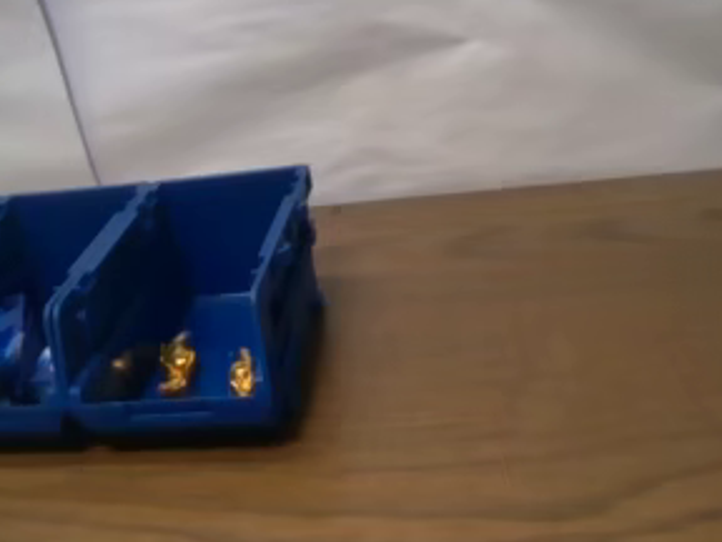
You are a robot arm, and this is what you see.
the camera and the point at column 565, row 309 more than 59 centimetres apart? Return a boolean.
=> False
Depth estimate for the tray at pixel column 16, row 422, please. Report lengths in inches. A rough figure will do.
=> 15 inches
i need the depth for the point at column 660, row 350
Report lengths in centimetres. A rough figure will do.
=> 41 centimetres
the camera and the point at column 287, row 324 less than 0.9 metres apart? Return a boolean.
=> True
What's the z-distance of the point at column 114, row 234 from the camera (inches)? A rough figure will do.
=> 17 inches
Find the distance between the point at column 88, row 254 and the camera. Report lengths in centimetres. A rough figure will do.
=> 41 centimetres
